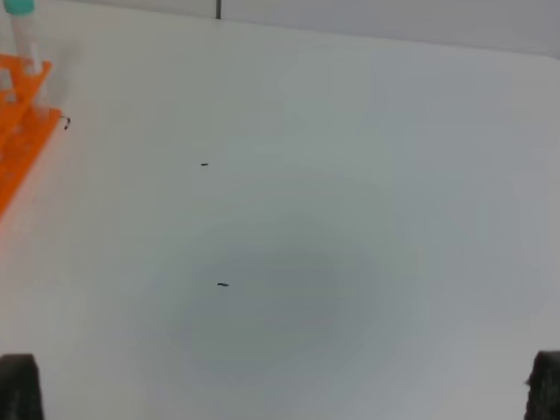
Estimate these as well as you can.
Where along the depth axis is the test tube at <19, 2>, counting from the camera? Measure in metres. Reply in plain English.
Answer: 0.473 meters, roughly.
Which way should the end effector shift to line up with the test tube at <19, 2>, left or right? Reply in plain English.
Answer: Going by the photo, left.
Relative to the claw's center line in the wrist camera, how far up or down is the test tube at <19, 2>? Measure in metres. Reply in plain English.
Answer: Target offset 0.034 meters up.
